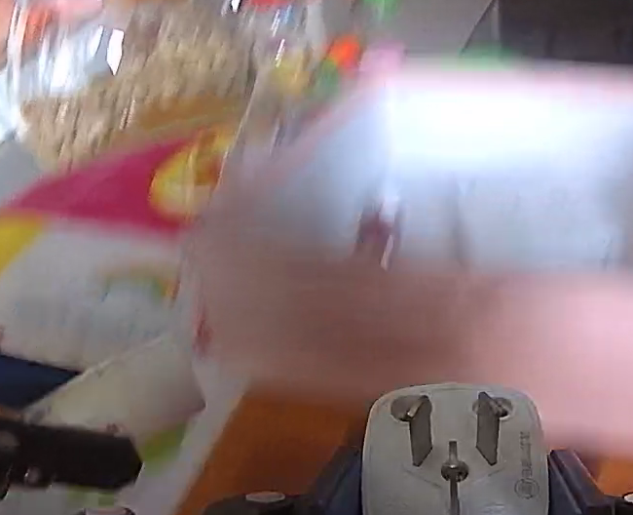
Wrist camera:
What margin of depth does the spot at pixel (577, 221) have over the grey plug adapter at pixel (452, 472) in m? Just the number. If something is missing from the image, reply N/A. 0.200
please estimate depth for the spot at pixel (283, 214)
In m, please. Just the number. 0.329
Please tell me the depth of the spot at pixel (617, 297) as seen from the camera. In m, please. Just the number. 0.205
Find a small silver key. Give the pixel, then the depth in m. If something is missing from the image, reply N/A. N/A
